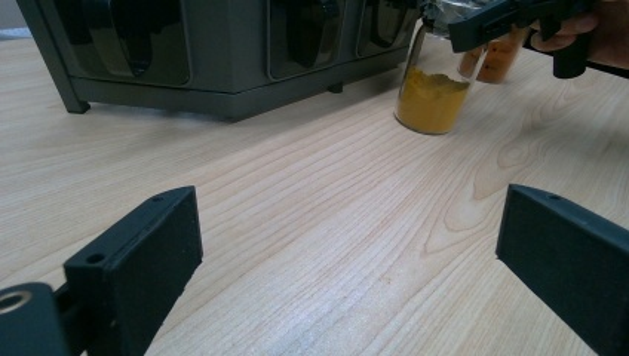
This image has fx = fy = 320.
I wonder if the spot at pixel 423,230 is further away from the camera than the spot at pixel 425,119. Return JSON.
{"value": false}
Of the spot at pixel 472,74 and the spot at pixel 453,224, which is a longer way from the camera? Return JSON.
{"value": "spot at pixel 472,74"}
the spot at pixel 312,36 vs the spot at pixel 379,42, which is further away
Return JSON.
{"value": "spot at pixel 379,42"}
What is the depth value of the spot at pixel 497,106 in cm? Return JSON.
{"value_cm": 34.9}
